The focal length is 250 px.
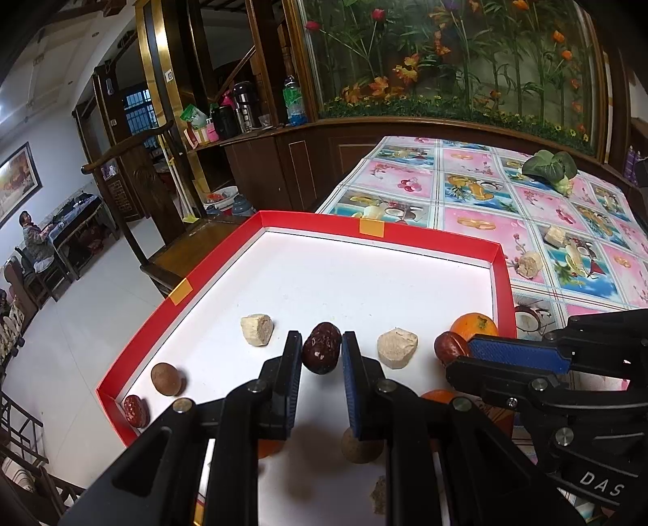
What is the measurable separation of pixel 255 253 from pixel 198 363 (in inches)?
5.35

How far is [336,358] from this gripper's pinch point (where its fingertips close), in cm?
1.8

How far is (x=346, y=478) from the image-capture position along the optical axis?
99mm

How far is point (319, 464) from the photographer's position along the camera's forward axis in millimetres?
108

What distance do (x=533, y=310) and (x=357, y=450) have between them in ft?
0.644

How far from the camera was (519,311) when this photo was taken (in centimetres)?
16.9

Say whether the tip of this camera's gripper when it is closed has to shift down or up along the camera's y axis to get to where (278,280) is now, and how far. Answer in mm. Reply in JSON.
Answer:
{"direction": "up", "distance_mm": 29}

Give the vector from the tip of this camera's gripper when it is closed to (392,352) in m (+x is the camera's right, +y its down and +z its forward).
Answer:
(0.043, 0.013, 0.011)

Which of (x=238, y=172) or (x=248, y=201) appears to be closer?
(x=238, y=172)

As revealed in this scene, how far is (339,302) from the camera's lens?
197mm

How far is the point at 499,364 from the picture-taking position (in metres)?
0.081

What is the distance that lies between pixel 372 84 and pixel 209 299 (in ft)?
4.541

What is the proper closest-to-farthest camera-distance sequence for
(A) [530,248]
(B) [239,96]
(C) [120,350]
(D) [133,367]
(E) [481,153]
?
(D) [133,367] < (A) [530,248] < (E) [481,153] < (C) [120,350] < (B) [239,96]

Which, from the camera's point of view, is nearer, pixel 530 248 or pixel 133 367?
pixel 133 367

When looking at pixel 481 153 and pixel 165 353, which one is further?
pixel 481 153

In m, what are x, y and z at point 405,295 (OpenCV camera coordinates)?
(0.067, 0.018, 0.192)

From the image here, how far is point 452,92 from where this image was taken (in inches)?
36.35

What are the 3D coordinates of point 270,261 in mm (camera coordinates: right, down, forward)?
(-53, -13, 253)

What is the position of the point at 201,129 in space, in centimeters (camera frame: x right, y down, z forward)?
(-87.2, -104.5, 143.2)

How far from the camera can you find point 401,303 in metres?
0.186

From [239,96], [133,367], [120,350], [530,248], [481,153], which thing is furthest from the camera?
[239,96]

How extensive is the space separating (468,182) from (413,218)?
0.601 feet

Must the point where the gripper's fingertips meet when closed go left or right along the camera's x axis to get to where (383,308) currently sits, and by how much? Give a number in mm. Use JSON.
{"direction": "right", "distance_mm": 47}

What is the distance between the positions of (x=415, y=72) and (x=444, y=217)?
1.175 metres

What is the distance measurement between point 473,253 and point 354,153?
4.268 feet

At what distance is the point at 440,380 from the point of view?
134 mm

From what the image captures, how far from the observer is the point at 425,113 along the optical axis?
41.50 inches
